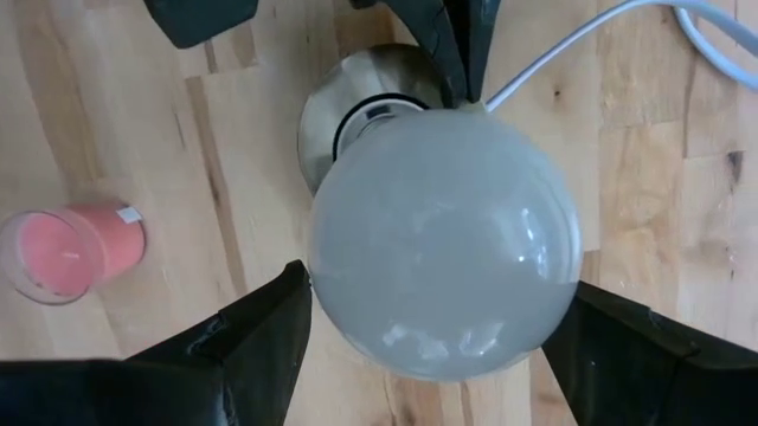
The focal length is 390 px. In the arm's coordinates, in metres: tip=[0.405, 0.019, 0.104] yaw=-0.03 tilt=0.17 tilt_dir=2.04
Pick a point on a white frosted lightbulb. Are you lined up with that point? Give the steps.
White frosted lightbulb: pixel (444, 237)
Spot straight below the gripper: (423, 280)
Offset right in the image ~ 0.003 m
Offset up in the image ~ 0.021 m
Image right, in the arm's axes = (cos(yaw), sin(yaw)) = (cos(-0.03), sin(-0.03)) = (1.000, -0.030)
Image up, in the arm's axes = (-sin(yaw), cos(yaw)) = (0.030, 1.000)
Move = offset right * image right + offset up * image up = 0.003 * (1.000, -0.030) + 0.021 * (0.030, 1.000) = (0.004, 0.021) m
Target = tip + move = (0.405, 0.019) + (0.004, 0.021) = (0.409, 0.040) m
Length of the move = sqrt(0.004**2 + 0.021**2) = 0.021 m
Lined up (within 0.02 m)? 0.021 >= 0.02, so no
